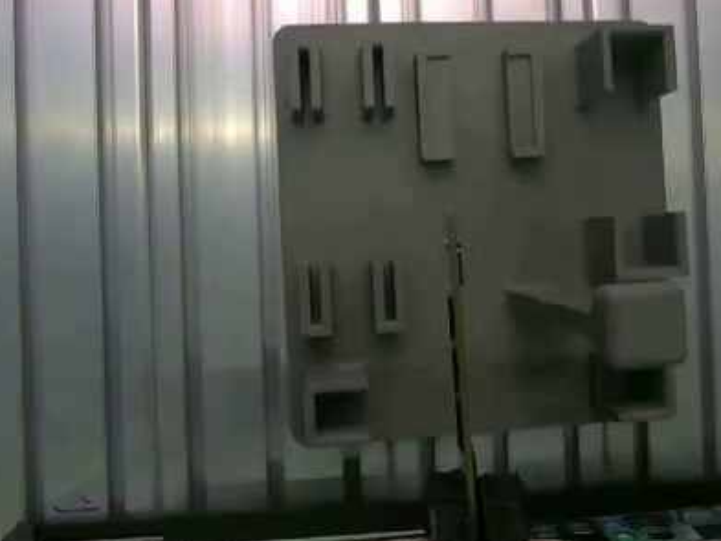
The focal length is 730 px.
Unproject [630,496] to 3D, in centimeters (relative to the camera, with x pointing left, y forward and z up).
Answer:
(-14.4, 38.2, -12.0)

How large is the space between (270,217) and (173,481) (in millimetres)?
143

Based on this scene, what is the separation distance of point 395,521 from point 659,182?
22.7 cm

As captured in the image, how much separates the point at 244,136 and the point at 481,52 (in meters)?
0.13

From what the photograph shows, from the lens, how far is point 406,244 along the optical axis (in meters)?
0.38

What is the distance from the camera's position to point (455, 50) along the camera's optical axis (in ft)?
1.23

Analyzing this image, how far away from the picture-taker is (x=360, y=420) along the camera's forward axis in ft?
1.16

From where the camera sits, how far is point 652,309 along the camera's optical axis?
0.24 meters

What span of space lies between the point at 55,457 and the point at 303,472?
12.4cm

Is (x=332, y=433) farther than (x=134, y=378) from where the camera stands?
No

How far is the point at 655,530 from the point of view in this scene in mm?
352

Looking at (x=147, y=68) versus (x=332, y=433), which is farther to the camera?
(x=147, y=68)

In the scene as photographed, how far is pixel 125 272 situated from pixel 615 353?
0.25 m

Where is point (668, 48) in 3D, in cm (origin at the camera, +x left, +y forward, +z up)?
(-15.2, 34.1, 11.0)

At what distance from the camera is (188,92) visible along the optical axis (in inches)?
14.99

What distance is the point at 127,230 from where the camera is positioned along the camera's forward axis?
0.38m

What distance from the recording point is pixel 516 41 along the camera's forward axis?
376 mm

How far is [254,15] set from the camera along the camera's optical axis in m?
0.38

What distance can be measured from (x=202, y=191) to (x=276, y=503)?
16.5 cm

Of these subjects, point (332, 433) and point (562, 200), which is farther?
point (562, 200)

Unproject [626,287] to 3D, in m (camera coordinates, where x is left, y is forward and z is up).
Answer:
(-0.092, 0.245, -0.006)
